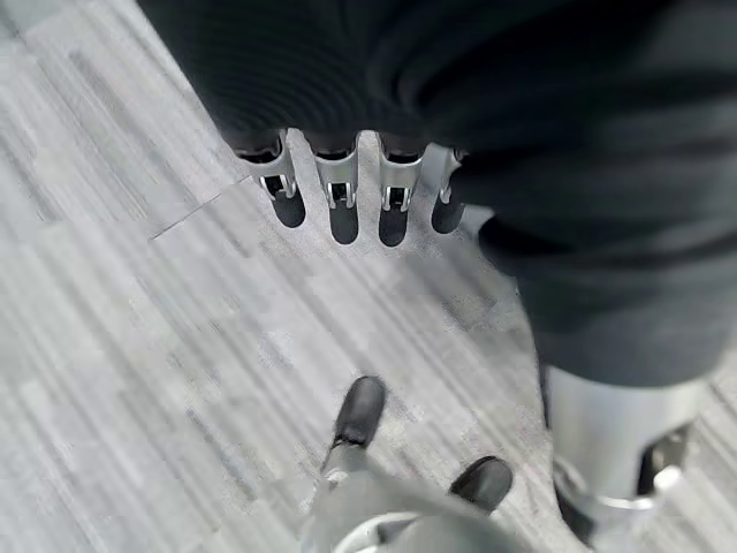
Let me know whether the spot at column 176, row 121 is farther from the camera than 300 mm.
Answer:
yes
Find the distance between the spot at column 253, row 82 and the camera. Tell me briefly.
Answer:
74 mm, roughly.
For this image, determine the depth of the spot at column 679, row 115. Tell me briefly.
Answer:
Maybe 42 mm.
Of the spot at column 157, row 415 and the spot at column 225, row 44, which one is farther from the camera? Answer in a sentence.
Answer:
It's the spot at column 157, row 415.
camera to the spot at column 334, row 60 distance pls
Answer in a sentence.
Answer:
It's roughly 64 mm from the lens.
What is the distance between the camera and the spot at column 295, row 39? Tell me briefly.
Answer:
Roughly 62 mm.
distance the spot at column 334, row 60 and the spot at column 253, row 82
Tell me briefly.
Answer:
~20 mm
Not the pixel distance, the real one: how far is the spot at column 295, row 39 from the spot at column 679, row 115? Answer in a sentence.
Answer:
My estimate is 58 mm.
